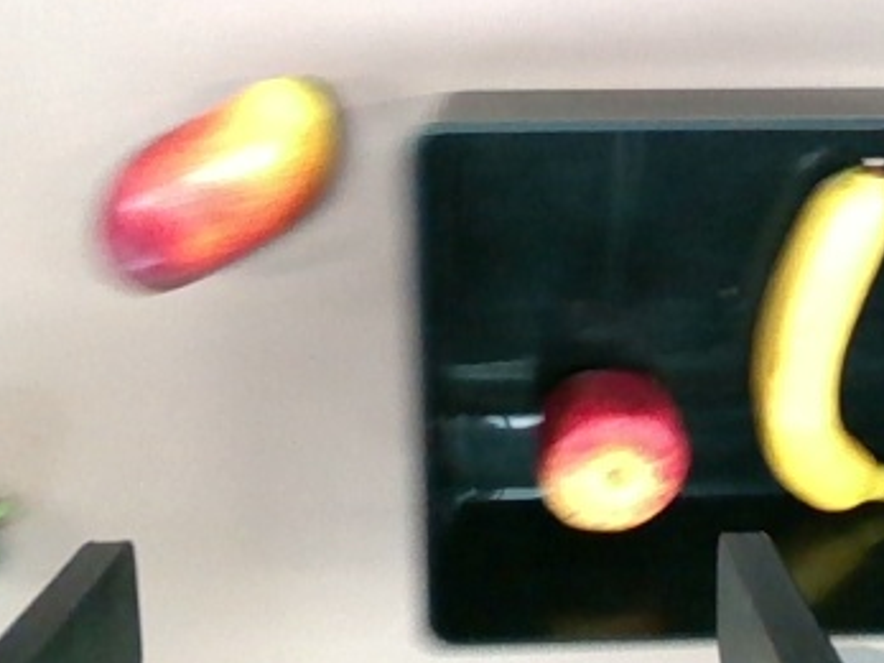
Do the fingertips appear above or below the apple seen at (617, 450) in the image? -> below
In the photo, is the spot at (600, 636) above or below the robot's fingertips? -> below
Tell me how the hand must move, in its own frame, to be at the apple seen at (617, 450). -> right by 0.066 meters, then down by 0.085 meters, then forward by 0.286 meters
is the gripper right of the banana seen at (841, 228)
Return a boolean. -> false
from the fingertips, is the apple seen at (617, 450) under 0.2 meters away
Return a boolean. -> false
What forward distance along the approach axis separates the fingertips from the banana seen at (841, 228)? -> 0.295 meters
